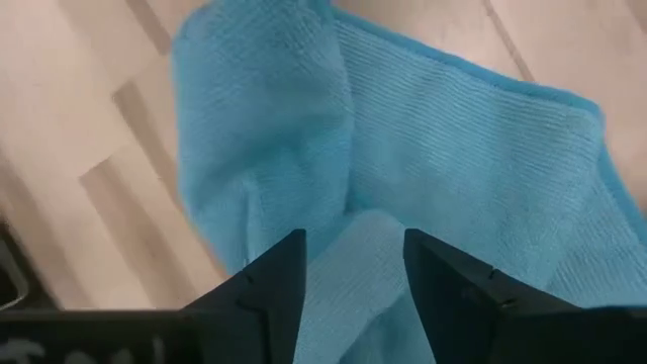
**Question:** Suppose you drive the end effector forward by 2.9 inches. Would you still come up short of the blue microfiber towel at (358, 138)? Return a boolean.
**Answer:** false

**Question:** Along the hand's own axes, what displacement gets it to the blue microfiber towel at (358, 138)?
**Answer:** right 0.2 inches / up 0.9 inches / forward 2.0 inches

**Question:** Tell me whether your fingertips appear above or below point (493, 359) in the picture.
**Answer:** above

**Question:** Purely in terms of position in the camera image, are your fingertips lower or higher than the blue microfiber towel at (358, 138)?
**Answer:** lower

